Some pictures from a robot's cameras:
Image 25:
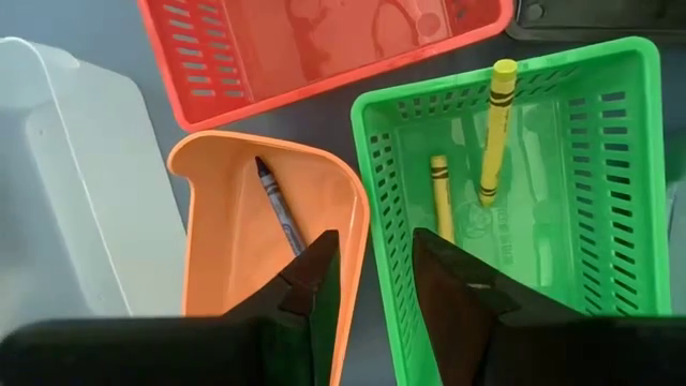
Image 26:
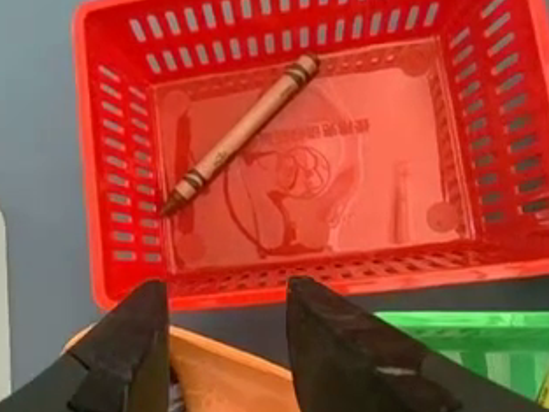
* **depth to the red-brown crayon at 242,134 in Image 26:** 0.237 meters.
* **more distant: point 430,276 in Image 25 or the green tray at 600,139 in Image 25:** The green tray at 600,139 in Image 25.
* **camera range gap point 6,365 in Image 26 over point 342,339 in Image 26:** 0.149 meters.
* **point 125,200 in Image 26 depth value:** 0.208 meters.
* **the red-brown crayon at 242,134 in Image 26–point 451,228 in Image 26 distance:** 0.089 meters.
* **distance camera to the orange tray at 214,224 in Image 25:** 0.212 meters.
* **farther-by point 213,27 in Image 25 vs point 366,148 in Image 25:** 0.049 meters.
